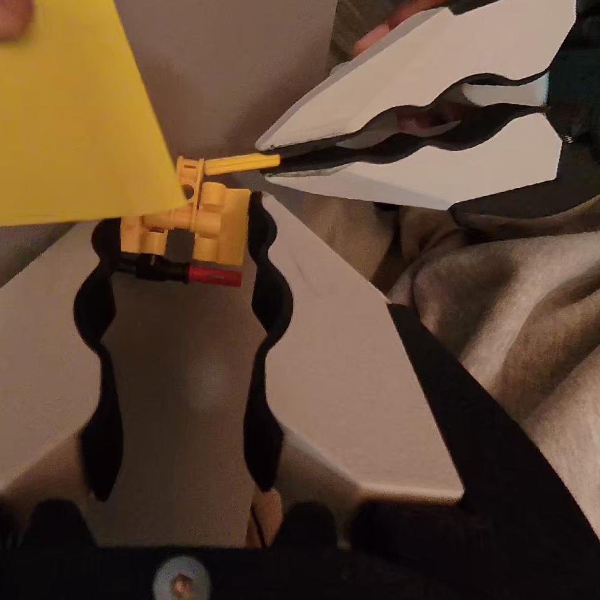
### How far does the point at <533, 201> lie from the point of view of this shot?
187 millimeters

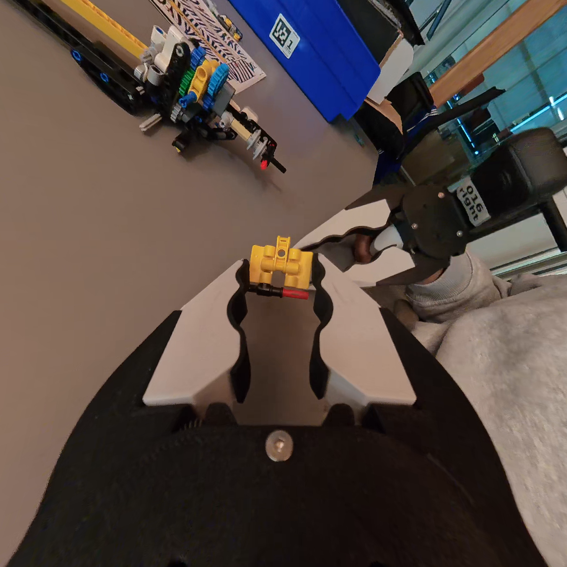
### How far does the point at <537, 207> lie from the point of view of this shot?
555 millimeters

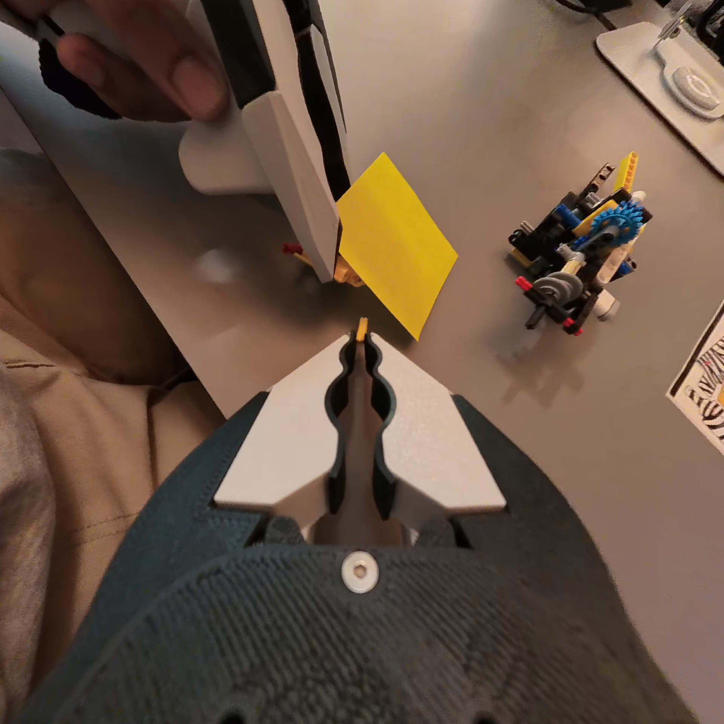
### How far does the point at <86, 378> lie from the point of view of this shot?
169 millimeters

